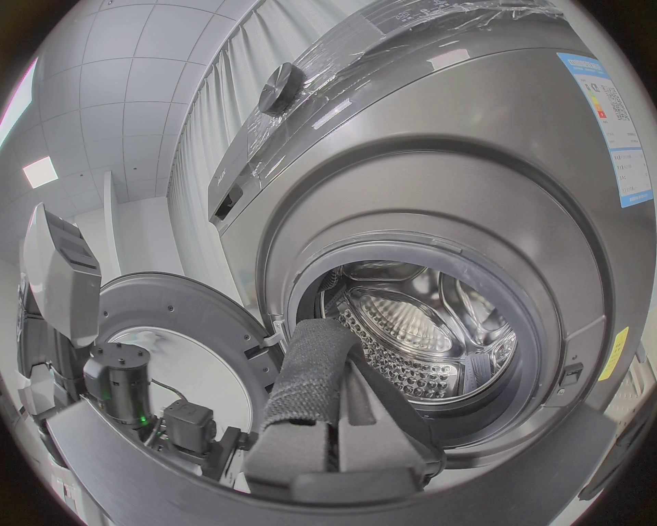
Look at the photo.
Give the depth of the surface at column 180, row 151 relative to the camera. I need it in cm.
202.6 centimeters
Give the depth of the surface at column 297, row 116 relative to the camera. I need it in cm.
13.5 centimeters
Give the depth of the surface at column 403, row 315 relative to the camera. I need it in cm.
46.9 centimeters
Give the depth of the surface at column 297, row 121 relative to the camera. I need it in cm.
13.9 centimeters
